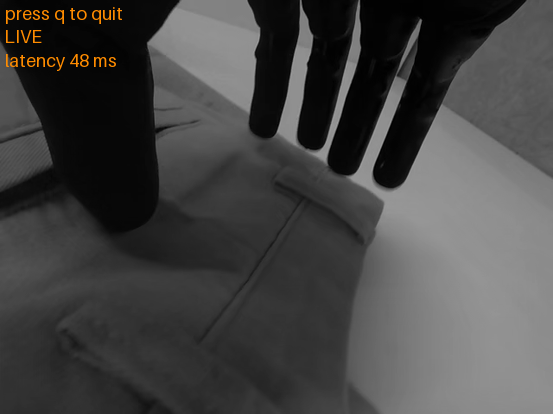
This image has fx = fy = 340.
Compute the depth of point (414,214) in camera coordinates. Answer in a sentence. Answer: I'd estimate 34.2cm.
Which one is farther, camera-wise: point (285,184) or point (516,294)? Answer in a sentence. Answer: Point (516,294) is farther.
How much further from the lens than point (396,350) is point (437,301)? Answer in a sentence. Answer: Depth difference is 3.8cm.
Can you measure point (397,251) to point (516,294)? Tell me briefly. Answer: Approximately 10.5cm.
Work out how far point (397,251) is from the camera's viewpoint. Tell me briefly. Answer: Estimated at 29.9cm.
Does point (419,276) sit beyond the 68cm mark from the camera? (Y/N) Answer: N
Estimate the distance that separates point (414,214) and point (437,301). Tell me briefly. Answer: approx 10.1cm
